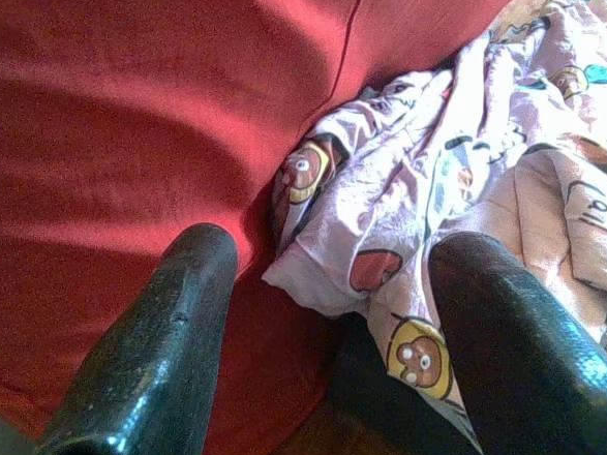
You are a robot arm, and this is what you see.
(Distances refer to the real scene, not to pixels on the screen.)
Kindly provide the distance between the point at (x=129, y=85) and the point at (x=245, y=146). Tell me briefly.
Best guess: 106 millimeters.
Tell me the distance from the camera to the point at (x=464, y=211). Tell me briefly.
Depth: 455 millimeters.
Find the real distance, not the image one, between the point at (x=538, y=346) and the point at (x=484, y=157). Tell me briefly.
Looks like 466 millimeters.
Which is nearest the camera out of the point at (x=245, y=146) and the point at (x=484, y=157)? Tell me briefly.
It looks like the point at (x=245, y=146) is nearer.
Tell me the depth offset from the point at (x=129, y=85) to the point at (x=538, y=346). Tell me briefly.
Depth difference is -96 millimeters.
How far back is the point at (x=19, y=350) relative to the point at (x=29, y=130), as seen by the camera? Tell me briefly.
The gap is 97 millimeters.
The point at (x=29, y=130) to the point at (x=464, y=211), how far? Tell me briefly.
It comes to 413 millimeters.
